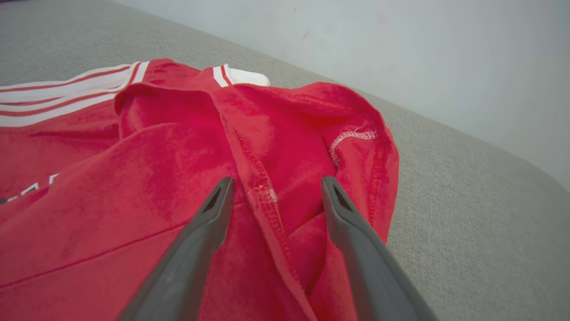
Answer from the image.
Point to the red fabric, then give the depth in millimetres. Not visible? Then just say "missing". <187, 178>, 121 mm
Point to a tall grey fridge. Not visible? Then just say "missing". missing
